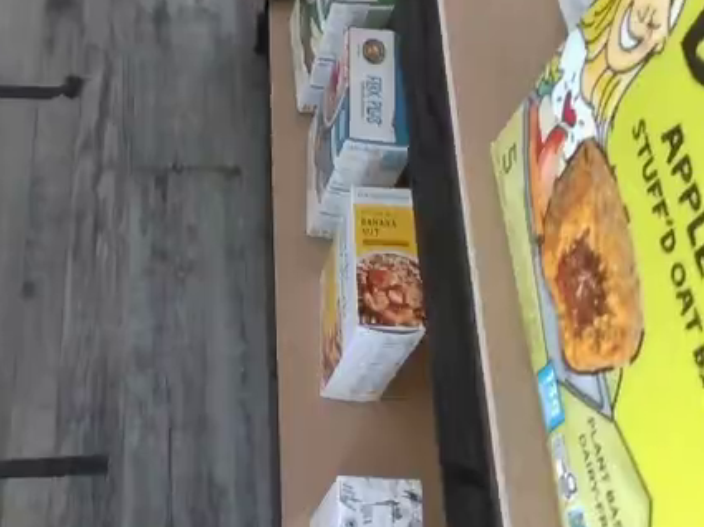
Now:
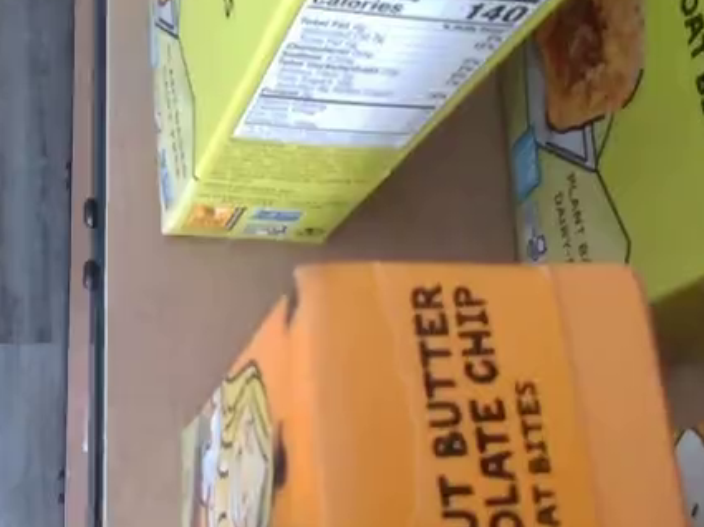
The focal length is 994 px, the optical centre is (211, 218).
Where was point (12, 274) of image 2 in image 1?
[218, 463]
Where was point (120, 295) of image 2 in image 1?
out of view
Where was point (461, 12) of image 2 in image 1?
out of view
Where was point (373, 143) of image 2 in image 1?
out of view
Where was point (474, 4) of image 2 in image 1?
out of view
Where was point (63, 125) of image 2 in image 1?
[261, 309]
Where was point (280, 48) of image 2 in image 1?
out of view
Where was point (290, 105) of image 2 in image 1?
out of view
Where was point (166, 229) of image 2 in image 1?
out of view
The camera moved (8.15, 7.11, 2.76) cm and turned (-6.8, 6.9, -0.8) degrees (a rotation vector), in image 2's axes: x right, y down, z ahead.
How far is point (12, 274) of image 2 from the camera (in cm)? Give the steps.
Same point in image 1: (218, 463)
Lens distortion: small
With the camera's turn undone = (218, 463) rotated by (6.8, -6.9, 0.8) degrees = (96, 341)
Shift in x = 96 − 12 = 84 px
Pixels from centre = 96 − 211 = -115 px
Depth = (focal length × move right − pixels from centre × move ahead) ÷ shift = (994 × 8.15 − (-115) × 2.76) ÷ 84 = (8101.1 − (-317.4)) ÷ 84 = 8418.5 ÷ 84 = 100.2 cm
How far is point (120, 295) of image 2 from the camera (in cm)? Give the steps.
Same point in image 1: out of view, so can't triangulate
Depth ≈ 28.0 cm
